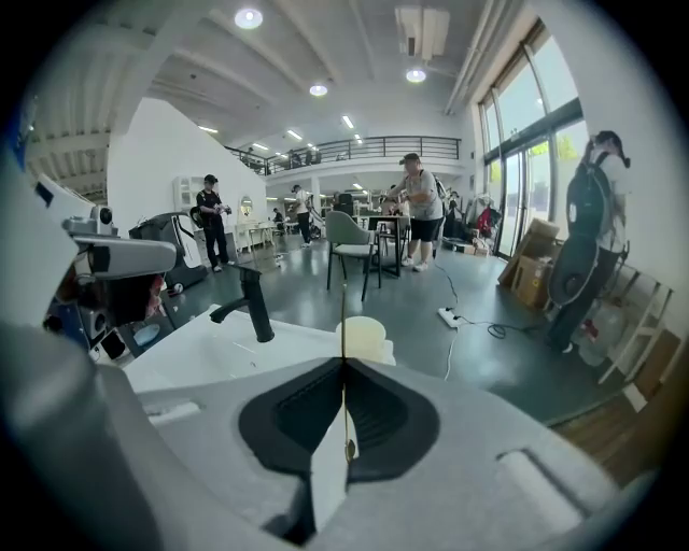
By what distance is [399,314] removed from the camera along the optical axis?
4.120ft

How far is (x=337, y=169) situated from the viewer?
5.123m

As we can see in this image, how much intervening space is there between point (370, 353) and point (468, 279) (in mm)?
2318

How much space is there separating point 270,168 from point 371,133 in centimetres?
401.8

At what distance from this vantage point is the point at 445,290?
1629mm

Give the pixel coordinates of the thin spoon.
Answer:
(343,336)

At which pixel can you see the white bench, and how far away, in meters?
(206, 351), 0.317 meters

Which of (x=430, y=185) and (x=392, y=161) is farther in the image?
(x=392, y=161)

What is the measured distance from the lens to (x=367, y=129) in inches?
179.65

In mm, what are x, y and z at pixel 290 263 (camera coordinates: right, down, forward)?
(-1004, -251, 2801)

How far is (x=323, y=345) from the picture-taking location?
0.348 m

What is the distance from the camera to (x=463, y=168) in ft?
12.837

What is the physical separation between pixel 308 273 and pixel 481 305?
6.873 ft

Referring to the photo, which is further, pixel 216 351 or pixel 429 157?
pixel 429 157

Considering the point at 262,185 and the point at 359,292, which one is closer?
the point at 359,292

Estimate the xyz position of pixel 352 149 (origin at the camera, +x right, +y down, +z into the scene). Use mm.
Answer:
(230, -4630, 4942)

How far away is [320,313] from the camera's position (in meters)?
1.323

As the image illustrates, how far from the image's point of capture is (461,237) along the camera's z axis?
13.362ft

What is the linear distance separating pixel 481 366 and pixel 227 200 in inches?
197.46
